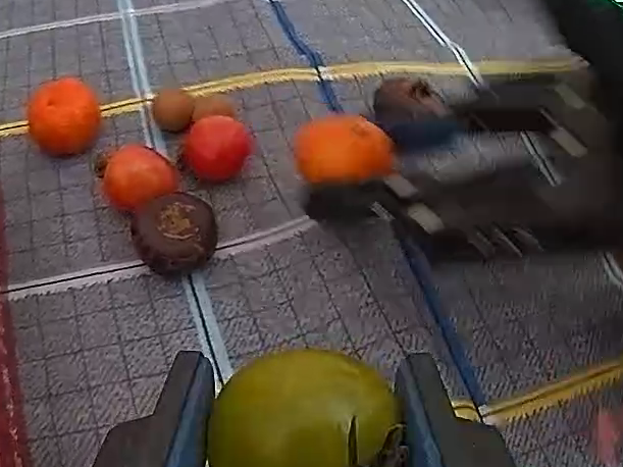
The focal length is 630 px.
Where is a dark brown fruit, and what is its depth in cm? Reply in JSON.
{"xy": [170, 228], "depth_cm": 25.4}
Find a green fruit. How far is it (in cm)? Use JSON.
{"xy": [307, 454], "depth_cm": 9.7}
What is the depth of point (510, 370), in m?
0.246
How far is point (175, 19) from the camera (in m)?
0.405
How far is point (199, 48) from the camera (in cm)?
38.3
